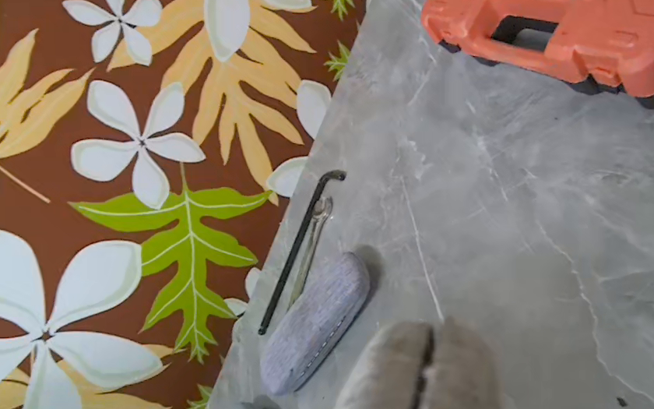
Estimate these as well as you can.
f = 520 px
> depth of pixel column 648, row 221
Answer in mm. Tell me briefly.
Roughly 332 millimeters from the viewpoint.
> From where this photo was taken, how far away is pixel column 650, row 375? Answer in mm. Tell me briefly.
Depth: 293 millimeters.
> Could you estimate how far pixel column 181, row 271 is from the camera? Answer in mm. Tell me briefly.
Around 697 millimeters.
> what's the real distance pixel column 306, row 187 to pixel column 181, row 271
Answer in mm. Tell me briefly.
Just about 192 millimeters.
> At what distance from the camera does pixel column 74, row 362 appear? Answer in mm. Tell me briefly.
The camera is 634 millimeters from pixel column 74, row 362.
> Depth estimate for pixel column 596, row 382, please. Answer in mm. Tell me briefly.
Maybe 315 millimeters.
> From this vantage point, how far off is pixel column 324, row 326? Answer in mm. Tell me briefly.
Around 497 millimeters.
